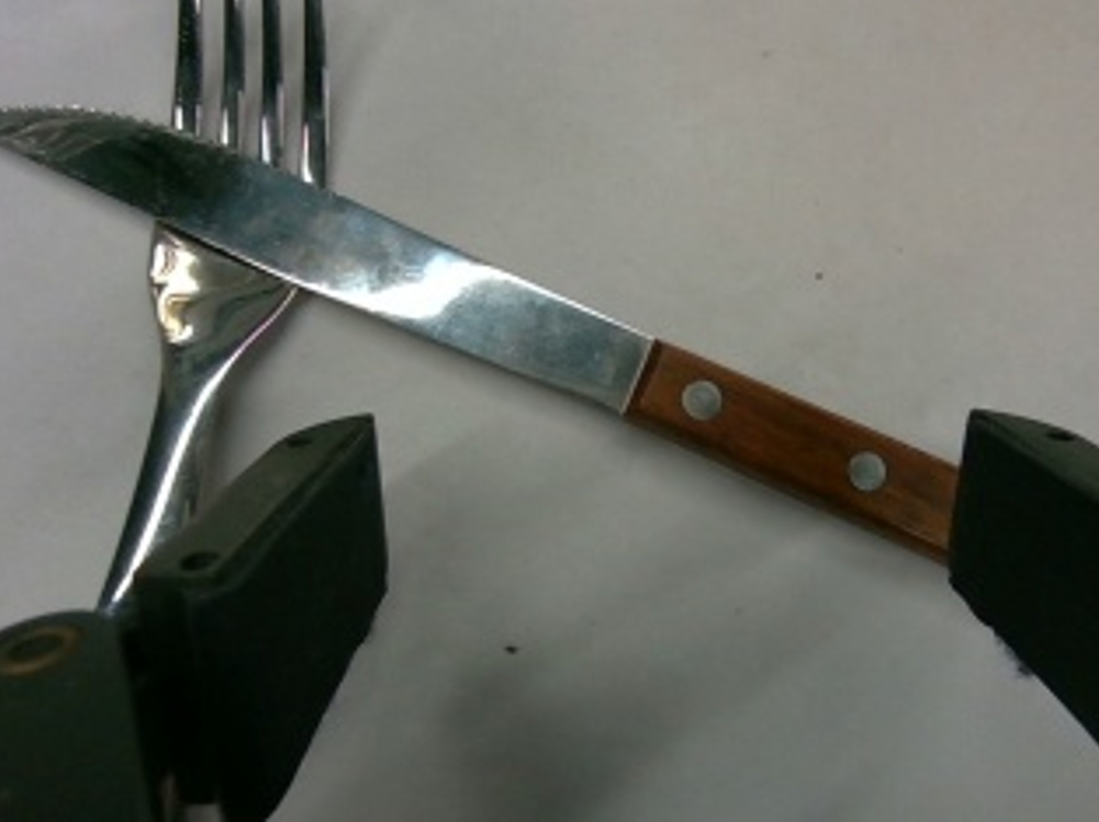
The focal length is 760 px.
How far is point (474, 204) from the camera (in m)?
0.123
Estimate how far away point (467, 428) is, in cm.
11.9
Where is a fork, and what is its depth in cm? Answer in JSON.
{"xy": [218, 302], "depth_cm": 11.5}
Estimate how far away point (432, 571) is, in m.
0.116
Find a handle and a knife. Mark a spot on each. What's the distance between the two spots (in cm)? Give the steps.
Handle: pixel (813, 452), depth ≈ 11.2 cm
Knife: pixel (278, 222), depth ≈ 11.6 cm
Offset across the image ≈ 8.8 cm
Depth offset = 11.6 - 11.2 = 0.4 cm
Total distance = √(offset across the image² + depth offset²) = √(8.8² + 0.4²) = 8.8 cm
